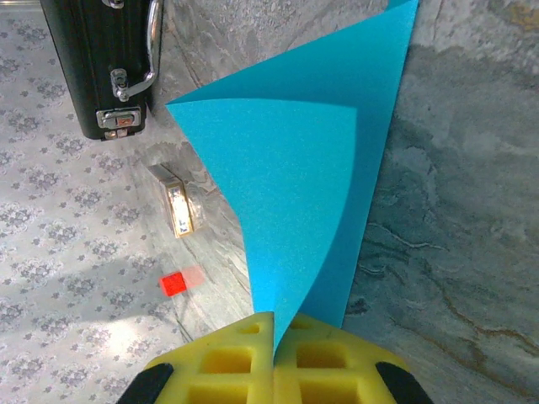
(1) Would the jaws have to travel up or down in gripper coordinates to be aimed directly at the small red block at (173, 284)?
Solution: down
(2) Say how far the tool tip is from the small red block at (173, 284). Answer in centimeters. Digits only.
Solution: 44.0
